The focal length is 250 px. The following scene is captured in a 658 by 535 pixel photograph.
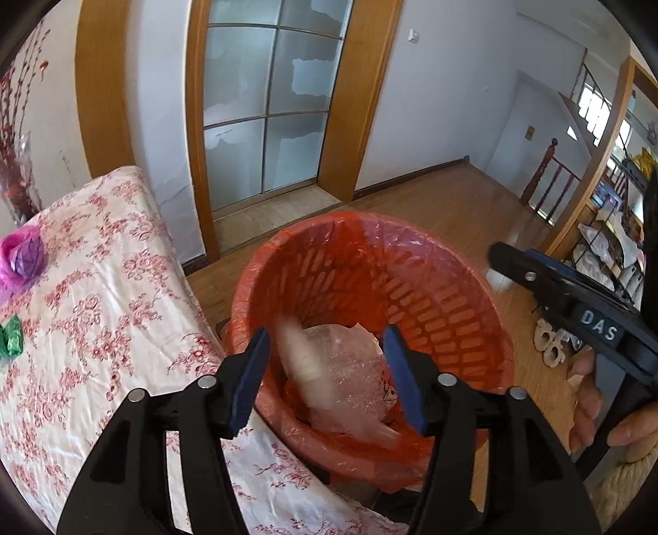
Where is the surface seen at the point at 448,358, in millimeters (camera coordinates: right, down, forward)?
(160, 121, 296)

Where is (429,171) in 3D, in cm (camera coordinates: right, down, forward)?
(109.0, -103.2, 243.5)

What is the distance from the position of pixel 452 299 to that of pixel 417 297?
5.8 centimetres

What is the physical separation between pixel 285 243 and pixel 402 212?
166.3cm

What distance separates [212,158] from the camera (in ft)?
3.618

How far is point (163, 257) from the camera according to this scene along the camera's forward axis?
0.203 metres

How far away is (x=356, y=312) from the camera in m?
0.404

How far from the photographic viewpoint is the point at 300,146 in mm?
1463

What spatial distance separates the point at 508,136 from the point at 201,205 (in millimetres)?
5058

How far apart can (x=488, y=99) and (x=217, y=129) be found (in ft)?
10.942

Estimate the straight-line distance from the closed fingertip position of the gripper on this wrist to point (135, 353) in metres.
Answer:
0.142

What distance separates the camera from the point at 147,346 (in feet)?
0.471

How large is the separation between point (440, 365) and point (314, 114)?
1.516 metres

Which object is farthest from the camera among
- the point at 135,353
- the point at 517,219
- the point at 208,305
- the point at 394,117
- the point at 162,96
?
the point at 517,219

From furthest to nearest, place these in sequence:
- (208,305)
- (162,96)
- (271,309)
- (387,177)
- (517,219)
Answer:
(517,219), (387,177), (208,305), (162,96), (271,309)

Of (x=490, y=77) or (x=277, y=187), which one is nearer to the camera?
(x=277, y=187)

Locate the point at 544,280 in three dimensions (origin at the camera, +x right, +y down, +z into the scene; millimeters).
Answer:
(119, 7, 102)

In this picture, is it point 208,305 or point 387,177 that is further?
point 387,177

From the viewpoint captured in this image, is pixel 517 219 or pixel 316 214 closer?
pixel 316 214

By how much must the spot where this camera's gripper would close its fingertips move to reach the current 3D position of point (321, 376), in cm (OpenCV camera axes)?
(-0.9, 10.6, 17.6)

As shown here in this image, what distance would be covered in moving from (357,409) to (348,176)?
4.862 feet

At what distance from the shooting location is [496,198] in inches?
100.25

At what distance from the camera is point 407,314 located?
36.9 centimetres

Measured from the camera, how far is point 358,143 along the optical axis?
1377 millimetres

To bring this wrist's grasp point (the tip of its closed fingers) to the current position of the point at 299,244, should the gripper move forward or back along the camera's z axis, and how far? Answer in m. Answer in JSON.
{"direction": "forward", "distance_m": 0.140}

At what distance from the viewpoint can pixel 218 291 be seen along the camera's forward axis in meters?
1.058

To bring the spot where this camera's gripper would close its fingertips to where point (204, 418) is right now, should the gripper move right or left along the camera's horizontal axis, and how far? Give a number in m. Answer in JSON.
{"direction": "left", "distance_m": 0.035}
